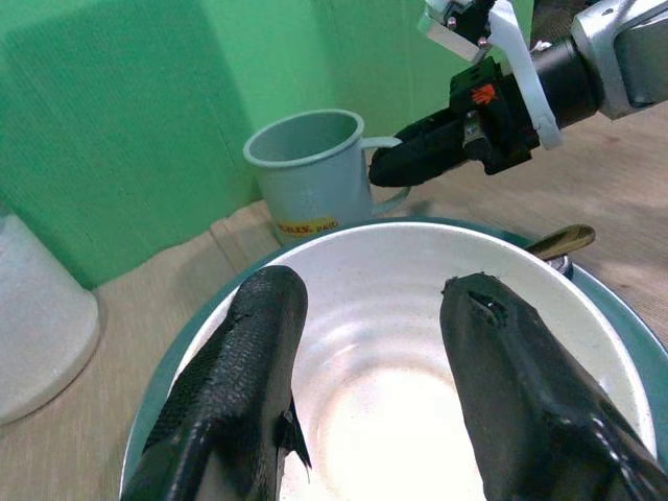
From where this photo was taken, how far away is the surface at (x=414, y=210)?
Around 34.1cm.

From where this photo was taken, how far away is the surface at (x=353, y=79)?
Around 38.3cm.

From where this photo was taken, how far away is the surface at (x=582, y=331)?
Around 14.7cm.

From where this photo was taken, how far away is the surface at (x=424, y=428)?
Around 19.3cm.

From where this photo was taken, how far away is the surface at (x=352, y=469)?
Around 18.8cm.

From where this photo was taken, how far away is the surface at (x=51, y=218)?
Around 31.6cm.

